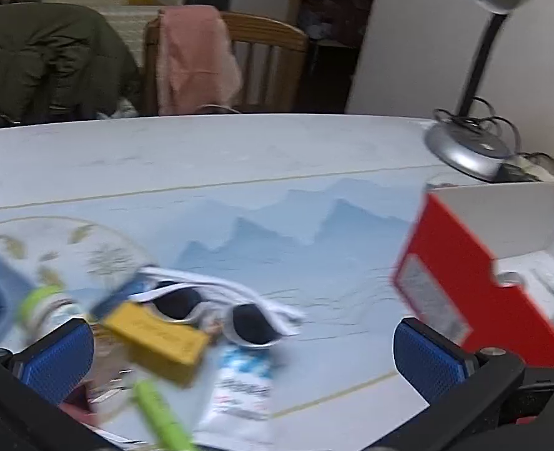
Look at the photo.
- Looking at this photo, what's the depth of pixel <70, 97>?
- 115.7 centimeters
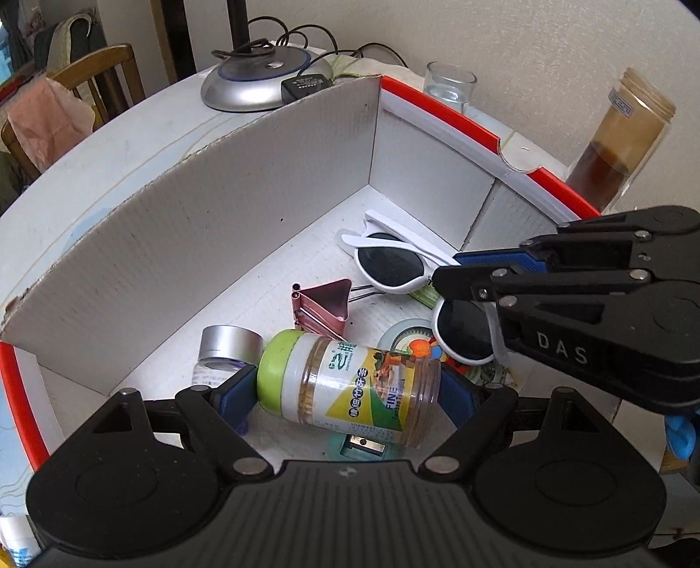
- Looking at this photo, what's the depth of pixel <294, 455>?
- 17.8 centimeters
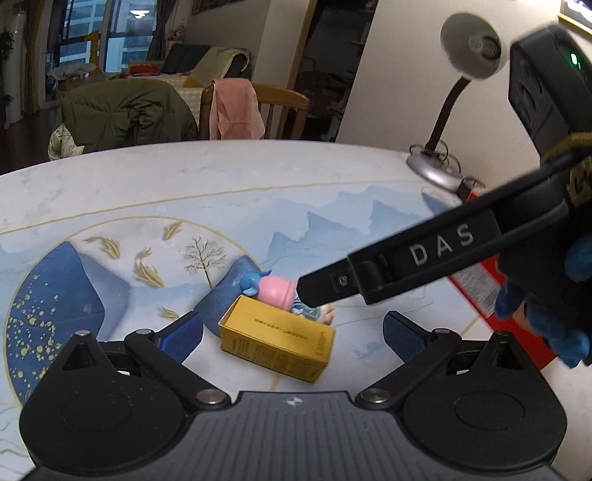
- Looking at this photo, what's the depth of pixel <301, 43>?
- 175.4 centimeters
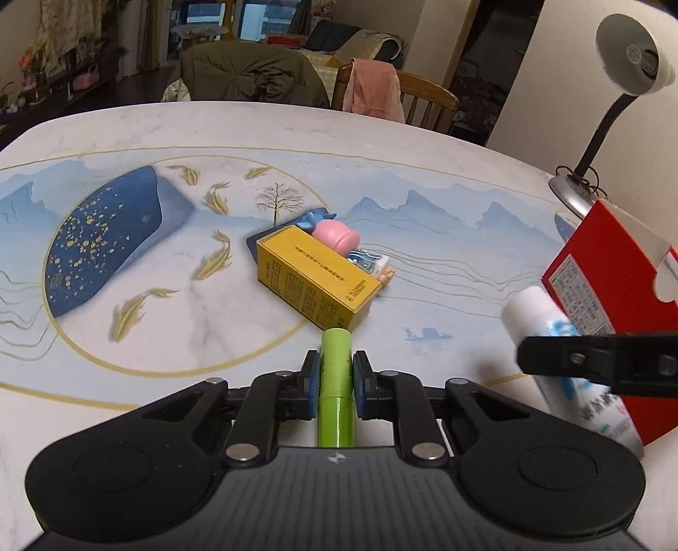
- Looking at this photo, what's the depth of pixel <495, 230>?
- 33.3 centimeters
